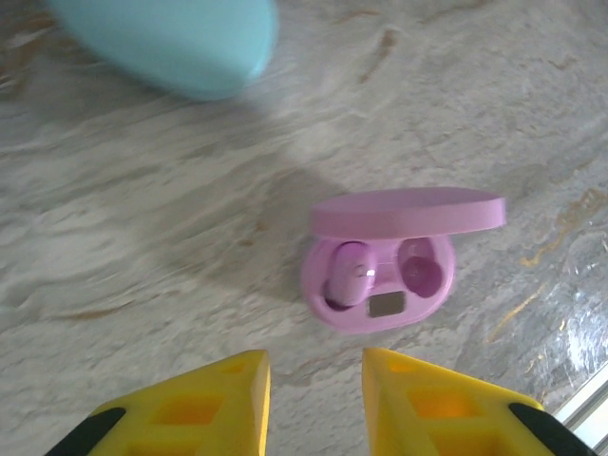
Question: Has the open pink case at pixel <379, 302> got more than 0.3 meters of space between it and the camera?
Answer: nope

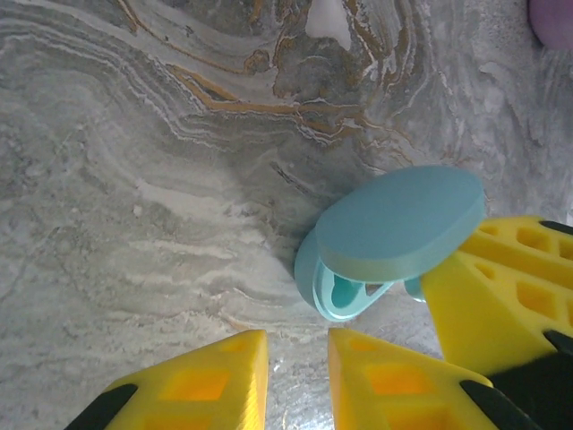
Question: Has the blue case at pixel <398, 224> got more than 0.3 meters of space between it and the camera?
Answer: nope

